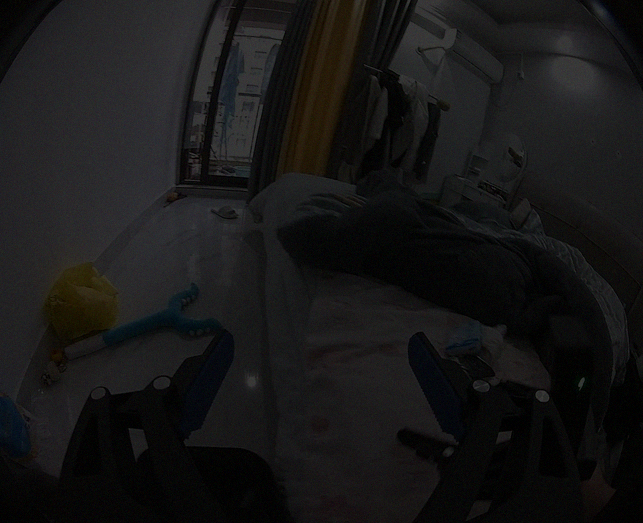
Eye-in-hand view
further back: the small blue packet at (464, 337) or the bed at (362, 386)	the small blue packet
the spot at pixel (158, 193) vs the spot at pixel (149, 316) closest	the spot at pixel (149, 316)
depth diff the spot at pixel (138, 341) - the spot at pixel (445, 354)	32.9 centimetres
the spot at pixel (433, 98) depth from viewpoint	170.8 centimetres
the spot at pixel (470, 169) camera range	219.6 centimetres
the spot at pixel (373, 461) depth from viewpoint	18.4 centimetres
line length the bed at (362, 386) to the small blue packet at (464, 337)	19.2 centimetres
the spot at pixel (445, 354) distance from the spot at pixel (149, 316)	87.9 centimetres
